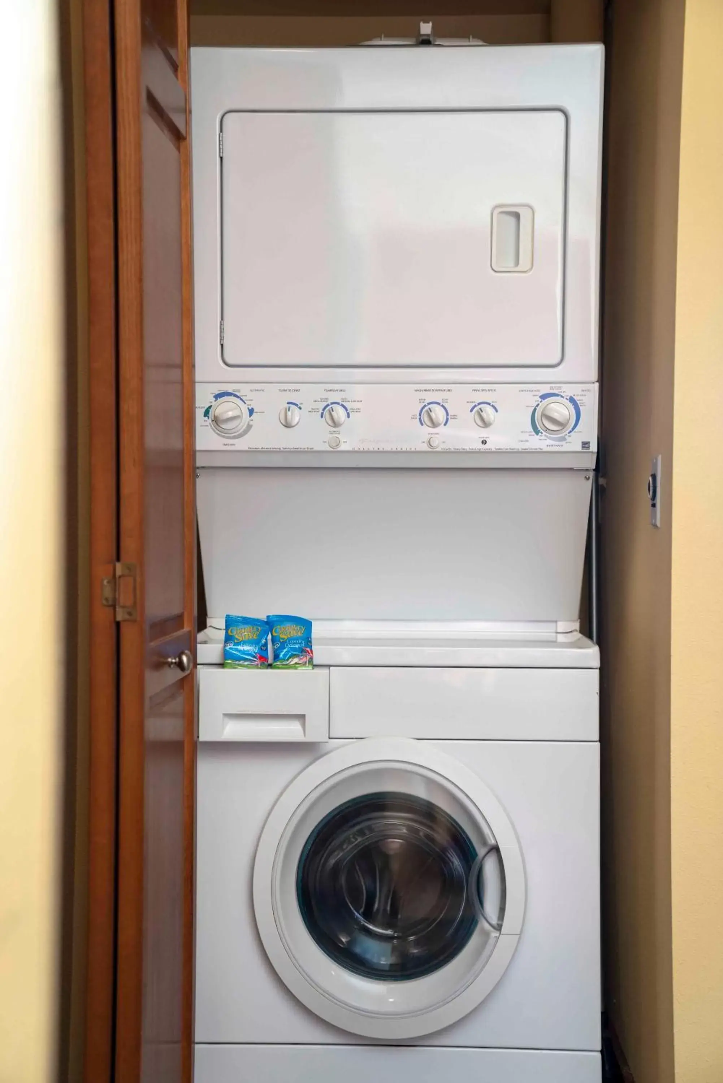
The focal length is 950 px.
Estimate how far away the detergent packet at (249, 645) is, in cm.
174.4
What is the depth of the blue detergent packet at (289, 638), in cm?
174.4
